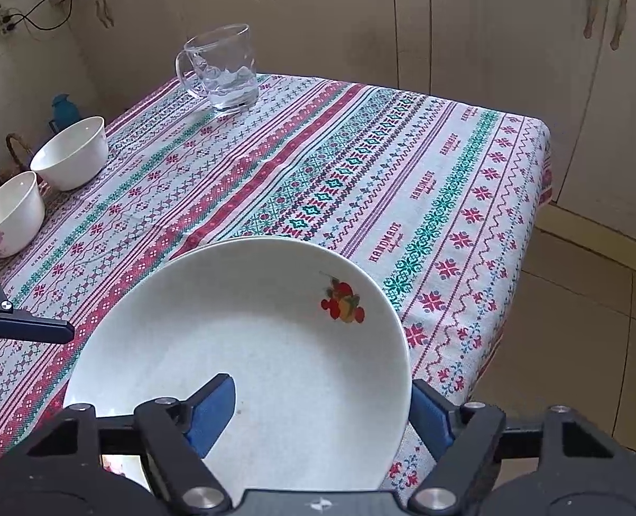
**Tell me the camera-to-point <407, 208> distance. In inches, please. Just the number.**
11.7

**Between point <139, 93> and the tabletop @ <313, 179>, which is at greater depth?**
point <139, 93>

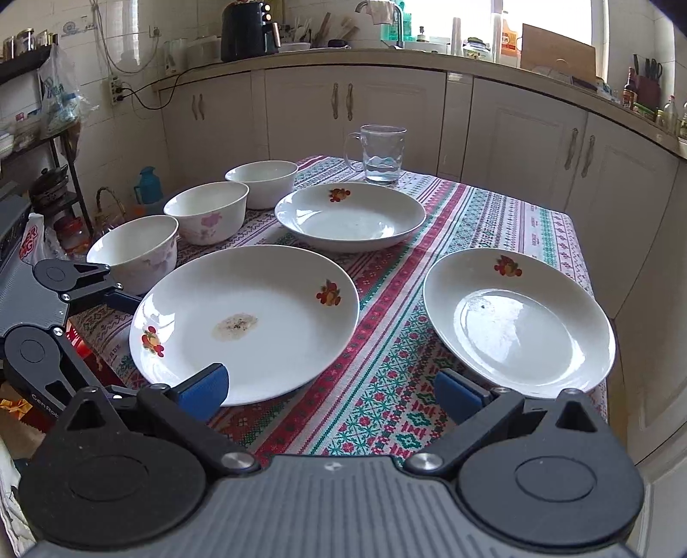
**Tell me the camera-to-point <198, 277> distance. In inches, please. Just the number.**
11.2

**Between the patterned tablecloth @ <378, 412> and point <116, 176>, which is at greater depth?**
point <116, 176>

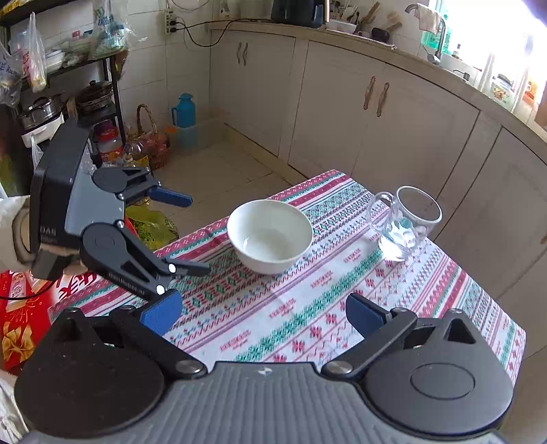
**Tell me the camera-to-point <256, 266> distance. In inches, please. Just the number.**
12.1

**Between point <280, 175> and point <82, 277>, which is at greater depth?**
point <280, 175>

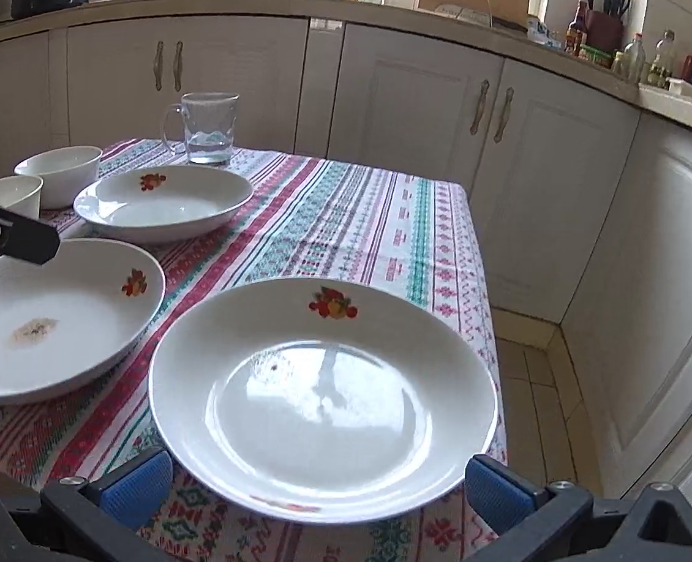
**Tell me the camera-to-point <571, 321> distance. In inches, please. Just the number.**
46.8

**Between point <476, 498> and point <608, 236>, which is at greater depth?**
point <608, 236>

